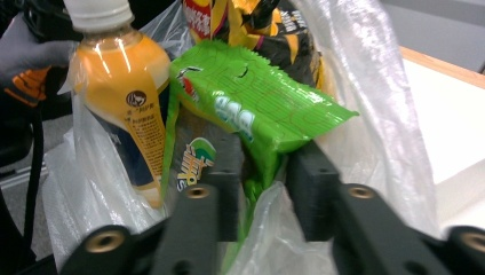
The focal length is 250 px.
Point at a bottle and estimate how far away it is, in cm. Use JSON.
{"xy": [121, 60], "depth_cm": 13.5}
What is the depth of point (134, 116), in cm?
14.9
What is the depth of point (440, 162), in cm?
24.3
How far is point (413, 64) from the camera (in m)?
0.399
